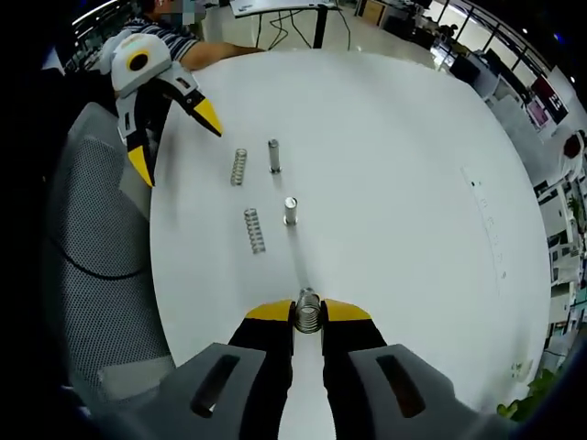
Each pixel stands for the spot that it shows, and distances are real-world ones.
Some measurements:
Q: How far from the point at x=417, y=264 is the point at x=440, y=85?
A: 63.5 centimetres.
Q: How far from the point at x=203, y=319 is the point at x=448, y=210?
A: 39.2 centimetres.
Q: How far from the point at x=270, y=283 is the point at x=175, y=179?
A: 20.7 centimetres.
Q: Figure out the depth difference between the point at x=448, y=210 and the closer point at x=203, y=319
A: 6.7 centimetres.
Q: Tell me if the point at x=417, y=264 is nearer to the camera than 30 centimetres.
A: Yes.
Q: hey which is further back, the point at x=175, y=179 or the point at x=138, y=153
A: The point at x=175, y=179.
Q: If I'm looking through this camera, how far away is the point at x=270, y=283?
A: 20.9 centimetres.
